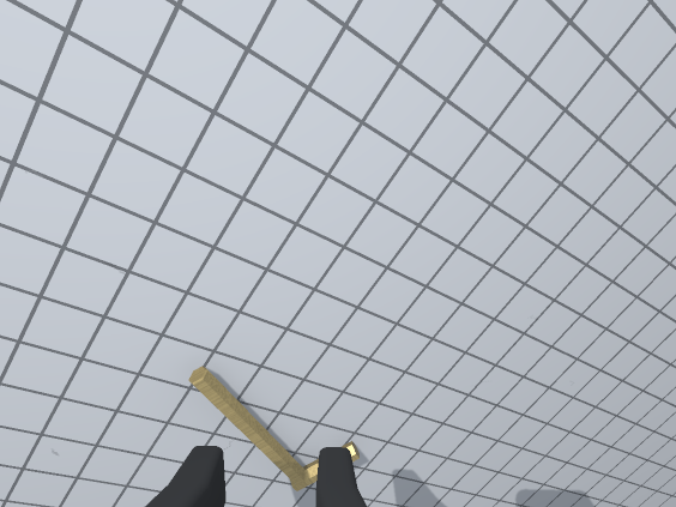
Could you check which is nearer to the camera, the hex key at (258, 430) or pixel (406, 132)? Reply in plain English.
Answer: Between the hex key at (258, 430) and pixel (406, 132), the one that comes first in depth is pixel (406, 132).
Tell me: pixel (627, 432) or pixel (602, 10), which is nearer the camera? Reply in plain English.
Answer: Of the two, pixel (627, 432) and pixel (602, 10), the one nearest the camera is pixel (602, 10).
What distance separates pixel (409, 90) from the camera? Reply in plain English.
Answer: Pixel (409, 90) lies at roughly 14.0 centimetres from the camera.
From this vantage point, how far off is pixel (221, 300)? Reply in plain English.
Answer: The distance between the lens and pixel (221, 300) is 16.1 centimetres.
